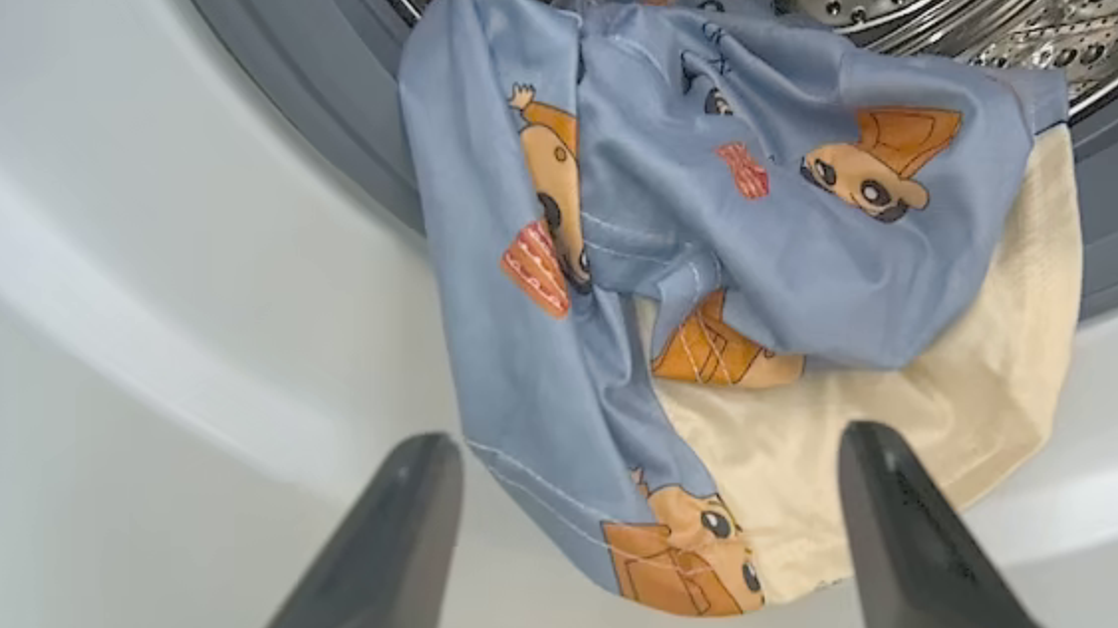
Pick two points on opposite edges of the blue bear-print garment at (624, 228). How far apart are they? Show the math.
Physical span ≈ 12.8 cm
Edges: (406, 122), (902, 365)
Span in the image = √((902 − 406)² + (365 − 122)²) = 552 px
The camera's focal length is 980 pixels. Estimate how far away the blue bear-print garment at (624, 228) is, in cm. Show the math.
Depth = focal length × physical span / span in the image = 980 × 12.8 / 552 = 22.7 cm
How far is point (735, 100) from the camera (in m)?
0.237
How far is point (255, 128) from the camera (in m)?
0.224
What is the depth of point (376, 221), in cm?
24.3
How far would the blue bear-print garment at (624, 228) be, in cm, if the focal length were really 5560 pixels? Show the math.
Depth = focal length × physical span / span in the image = 5560 × 12.8 / 552 = 128.9 cm
